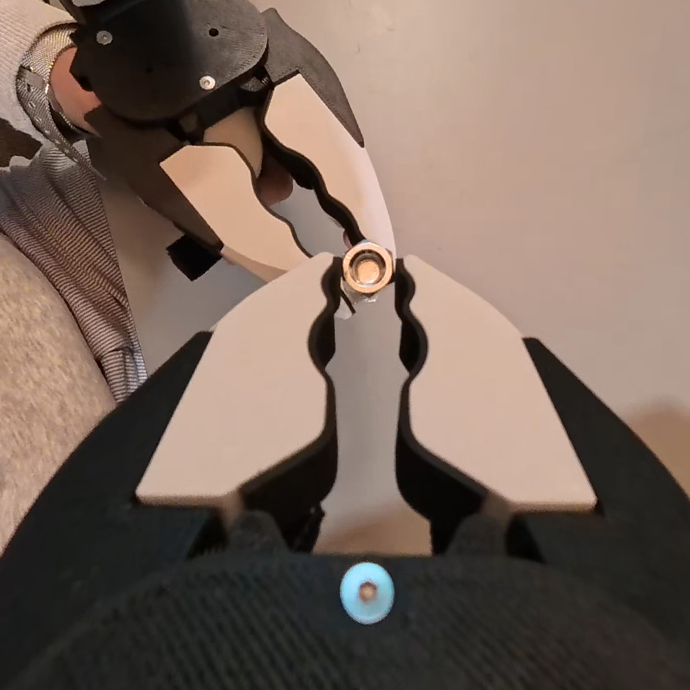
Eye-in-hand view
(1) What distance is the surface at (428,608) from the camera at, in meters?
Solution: approx. 0.053 meters
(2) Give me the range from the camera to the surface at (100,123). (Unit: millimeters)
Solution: approx. 164 millimeters
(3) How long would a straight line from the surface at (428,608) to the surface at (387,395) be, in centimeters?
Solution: approx. 23.6 centimeters
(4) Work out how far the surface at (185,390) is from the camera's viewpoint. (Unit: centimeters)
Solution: approx. 8.5 centimeters
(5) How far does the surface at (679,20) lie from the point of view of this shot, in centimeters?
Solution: approx. 27.0 centimeters
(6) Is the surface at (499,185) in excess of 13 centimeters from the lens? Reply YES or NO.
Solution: YES
